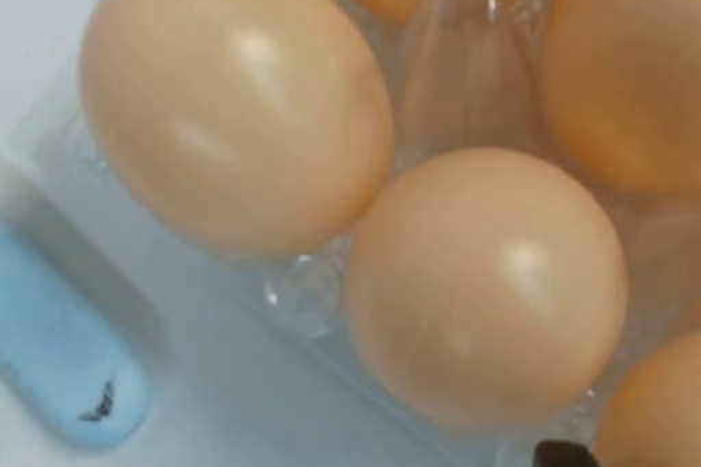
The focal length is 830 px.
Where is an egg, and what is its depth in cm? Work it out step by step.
Position in the image: (238, 111)
Opposite edges: (91, 123), (392, 123)
Size in pixels = 392 - 91 = 301 px
Actual size ≈ 4.6 cm
Depth = focal length · actual size / size in pixels = 830 · 4.6 / 301 = 12.7 cm
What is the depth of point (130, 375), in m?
0.173
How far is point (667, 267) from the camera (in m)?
0.134
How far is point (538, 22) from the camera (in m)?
0.134
